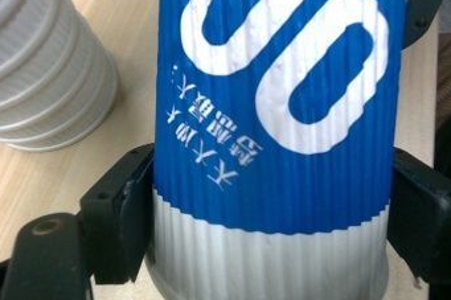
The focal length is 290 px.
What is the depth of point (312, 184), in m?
0.05
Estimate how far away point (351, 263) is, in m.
0.06
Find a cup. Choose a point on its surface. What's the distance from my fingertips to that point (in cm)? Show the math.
Where the fingertips would meet: at (260, 160), depth ≈ 11.4 cm
Cup: at (273, 142), depth ≈ 5.2 cm
Forward = object depth - fingertip depth = 5.2 - 11.4 = -6.2 cm
Right of the fingertips ≈ -0.3 cm
Down from the fingertips ≈ -0.7 cm
Distance = √(forward² + right² + down²) = √((-6.2)² + (-0.3)² + (-0.7)²) = 6.2 cm
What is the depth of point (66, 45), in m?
0.12
